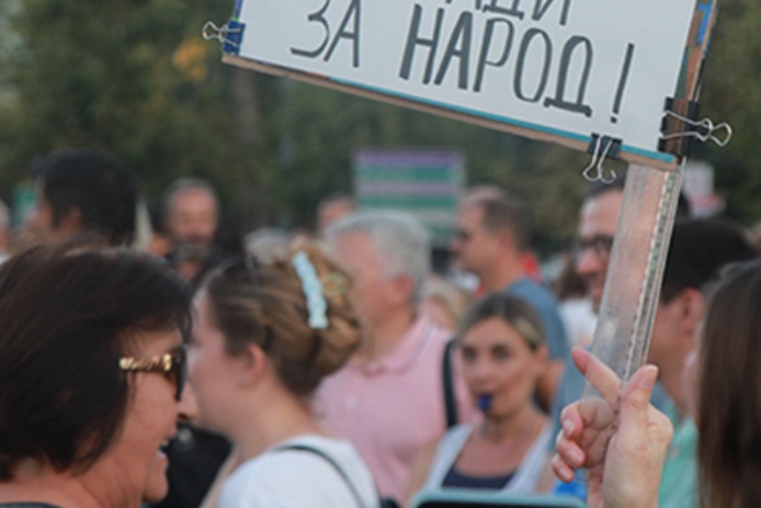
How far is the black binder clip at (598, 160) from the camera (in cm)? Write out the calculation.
Endpoints: (607, 135), (598, 184)
Actual size ≈ 7.9 cm
Size in the image = √((607 - 598)² + (184 - 135)²) = 50 px
Focal length ≈ 1800 px
Depth = focal length × actual size / size in the image = 1800 × 7.9 / 50 = 284.4 cm
